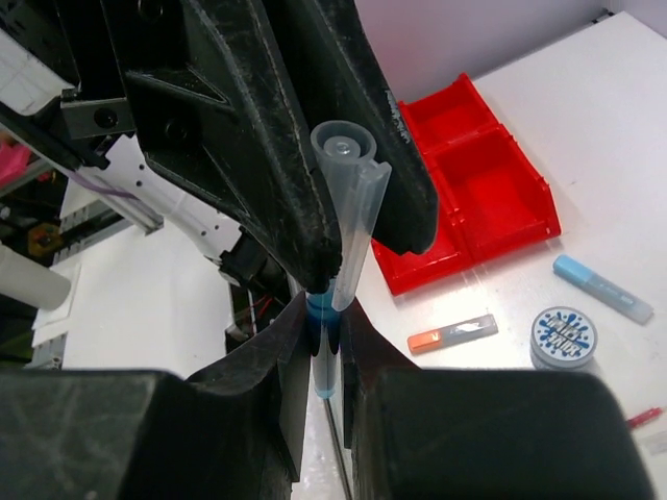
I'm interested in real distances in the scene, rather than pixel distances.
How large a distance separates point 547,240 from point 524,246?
43 mm

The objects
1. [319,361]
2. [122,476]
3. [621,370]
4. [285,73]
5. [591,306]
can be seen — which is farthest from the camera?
[591,306]

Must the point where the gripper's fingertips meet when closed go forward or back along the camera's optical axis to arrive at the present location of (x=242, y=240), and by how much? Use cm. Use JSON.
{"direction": "forward", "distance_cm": 41.9}

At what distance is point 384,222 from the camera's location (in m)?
0.10

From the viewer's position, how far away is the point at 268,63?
3.60 inches

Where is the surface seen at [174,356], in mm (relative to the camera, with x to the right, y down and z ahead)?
(-286, 187, 692)

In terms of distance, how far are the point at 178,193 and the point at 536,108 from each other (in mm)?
589

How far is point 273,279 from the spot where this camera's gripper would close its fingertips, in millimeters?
517

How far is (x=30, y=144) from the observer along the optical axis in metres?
0.38

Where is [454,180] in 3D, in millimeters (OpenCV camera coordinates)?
(182, -107, 662)

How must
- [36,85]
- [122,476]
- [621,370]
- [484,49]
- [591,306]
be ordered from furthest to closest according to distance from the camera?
[484,49] > [591,306] > [621,370] > [36,85] > [122,476]

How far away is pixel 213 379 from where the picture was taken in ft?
0.23

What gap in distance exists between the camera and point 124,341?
0.75 meters

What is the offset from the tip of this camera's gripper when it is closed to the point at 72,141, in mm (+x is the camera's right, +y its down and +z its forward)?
(-263, -124, 254)

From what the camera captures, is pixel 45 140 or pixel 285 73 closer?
pixel 285 73

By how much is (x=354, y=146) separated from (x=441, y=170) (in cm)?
58.0

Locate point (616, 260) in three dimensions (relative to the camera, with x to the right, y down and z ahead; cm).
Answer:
(35.2, 1.8, 52.0)

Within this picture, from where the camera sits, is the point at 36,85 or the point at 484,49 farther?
the point at 484,49

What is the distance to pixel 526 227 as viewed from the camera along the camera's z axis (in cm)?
53.9

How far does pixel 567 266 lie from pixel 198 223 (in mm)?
475

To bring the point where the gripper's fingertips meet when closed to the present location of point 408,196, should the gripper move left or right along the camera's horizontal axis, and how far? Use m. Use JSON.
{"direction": "right", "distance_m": 0.020}

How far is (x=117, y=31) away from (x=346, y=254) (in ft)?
0.28

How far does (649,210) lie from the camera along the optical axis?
1.762 ft

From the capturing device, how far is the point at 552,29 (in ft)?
2.58

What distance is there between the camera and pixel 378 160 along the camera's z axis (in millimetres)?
89

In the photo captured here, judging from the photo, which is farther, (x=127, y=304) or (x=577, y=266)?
(x=127, y=304)

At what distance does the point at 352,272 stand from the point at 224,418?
0.196 feet
